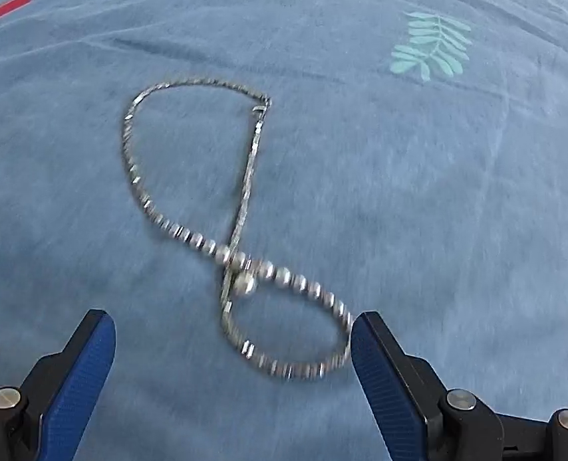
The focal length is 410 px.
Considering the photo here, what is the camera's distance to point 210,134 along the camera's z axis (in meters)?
0.18

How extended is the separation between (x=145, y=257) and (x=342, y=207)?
0.08 meters

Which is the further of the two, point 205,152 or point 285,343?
point 205,152

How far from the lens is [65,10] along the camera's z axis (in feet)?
0.81

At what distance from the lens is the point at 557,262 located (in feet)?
0.49

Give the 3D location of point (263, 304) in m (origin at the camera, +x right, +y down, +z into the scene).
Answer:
(-0.007, 0.025, 0.138)

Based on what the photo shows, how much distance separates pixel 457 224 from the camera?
15.9 cm

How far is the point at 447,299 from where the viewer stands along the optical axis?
141 mm

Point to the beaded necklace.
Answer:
(223, 234)

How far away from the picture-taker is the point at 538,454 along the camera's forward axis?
0.212ft

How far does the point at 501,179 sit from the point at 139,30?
0.22 m

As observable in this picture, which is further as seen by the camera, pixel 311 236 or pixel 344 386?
pixel 311 236

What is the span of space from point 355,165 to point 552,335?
11.0cm

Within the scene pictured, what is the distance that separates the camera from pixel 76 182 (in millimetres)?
161

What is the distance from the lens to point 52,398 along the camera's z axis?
0.229 ft

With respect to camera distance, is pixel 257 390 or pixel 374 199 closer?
pixel 257 390

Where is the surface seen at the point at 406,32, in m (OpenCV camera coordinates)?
(0.083, -0.127, 0.237)

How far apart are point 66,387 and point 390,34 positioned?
0.823ft
